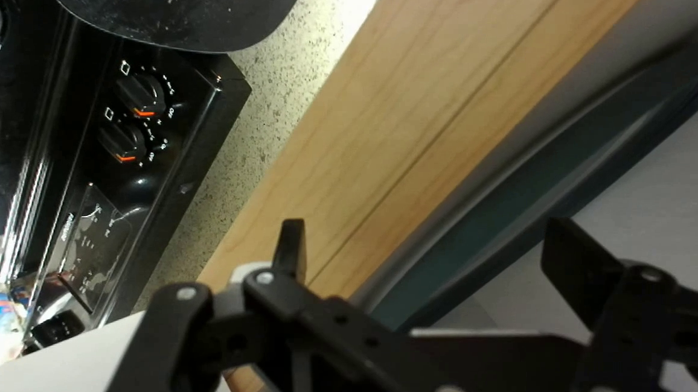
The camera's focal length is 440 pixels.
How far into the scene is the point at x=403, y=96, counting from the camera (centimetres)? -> 15.6 centimeters
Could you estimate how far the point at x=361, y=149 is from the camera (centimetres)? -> 16.9 centimeters
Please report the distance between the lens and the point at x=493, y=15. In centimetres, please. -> 13.6 centimeters
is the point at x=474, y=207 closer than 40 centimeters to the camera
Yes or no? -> yes
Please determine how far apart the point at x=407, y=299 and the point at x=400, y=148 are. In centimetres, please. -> 6.3 centimeters
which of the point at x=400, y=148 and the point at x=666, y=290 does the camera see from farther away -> the point at x=400, y=148
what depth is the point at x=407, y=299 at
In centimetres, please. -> 17.9 centimeters
